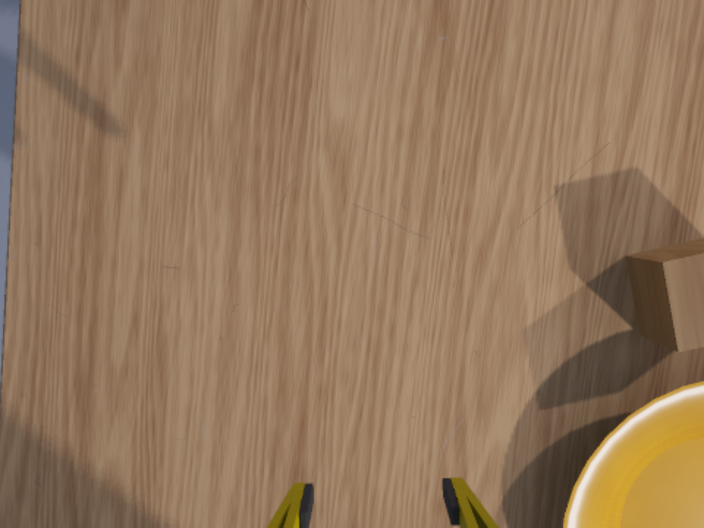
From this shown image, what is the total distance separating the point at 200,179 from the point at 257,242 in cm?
3.5

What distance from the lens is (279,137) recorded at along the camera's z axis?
0.235 m

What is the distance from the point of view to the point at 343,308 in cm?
24.1

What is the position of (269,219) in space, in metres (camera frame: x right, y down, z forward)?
(-0.035, -0.019, 0.238)

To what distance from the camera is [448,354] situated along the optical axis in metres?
0.243

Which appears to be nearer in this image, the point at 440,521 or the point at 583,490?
the point at 583,490

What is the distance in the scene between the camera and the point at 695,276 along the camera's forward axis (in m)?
0.209

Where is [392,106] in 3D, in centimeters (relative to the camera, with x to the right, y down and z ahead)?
(1.7, -6.5, 23.3)

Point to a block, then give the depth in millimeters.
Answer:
(697, 292), 210 millimeters

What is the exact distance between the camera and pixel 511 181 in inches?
9.27

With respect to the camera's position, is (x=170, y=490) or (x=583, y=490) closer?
(x=583, y=490)

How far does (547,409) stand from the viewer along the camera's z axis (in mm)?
245

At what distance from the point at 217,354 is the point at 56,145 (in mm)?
109

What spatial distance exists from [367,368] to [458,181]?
0.291ft

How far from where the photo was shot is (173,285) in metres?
0.241

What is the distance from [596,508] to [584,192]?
0.132 m

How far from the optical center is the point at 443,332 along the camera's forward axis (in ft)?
0.794
